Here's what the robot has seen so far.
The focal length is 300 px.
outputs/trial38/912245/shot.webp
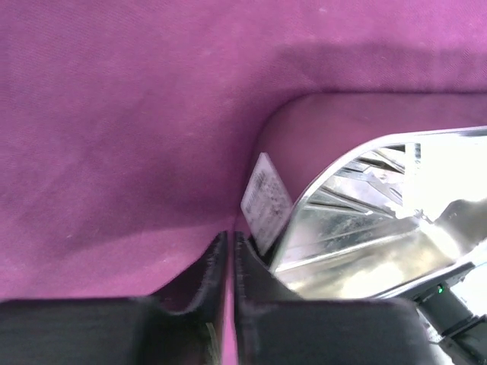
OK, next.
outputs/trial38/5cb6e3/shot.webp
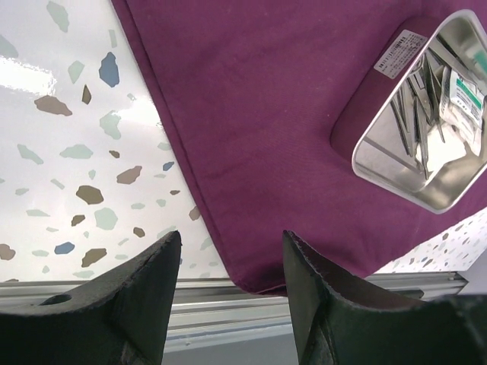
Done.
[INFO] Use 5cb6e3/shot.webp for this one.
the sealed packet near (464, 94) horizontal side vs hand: right
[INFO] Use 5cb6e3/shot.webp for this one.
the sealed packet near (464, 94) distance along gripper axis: 0.210m
